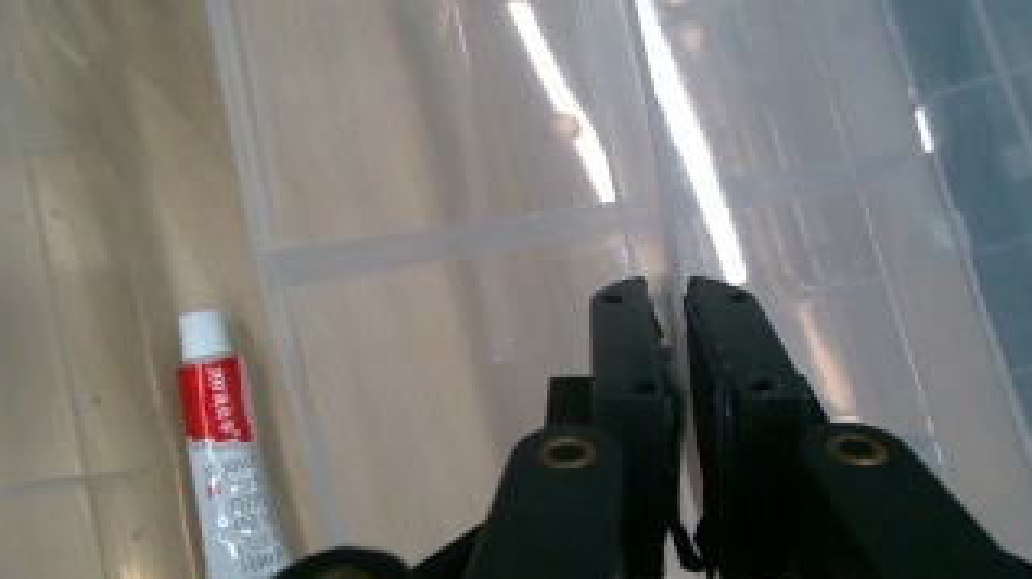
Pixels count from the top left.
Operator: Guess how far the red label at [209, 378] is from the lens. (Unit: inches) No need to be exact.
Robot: About 9 inches.
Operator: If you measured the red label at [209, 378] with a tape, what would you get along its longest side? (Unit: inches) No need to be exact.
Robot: About 1 inch.
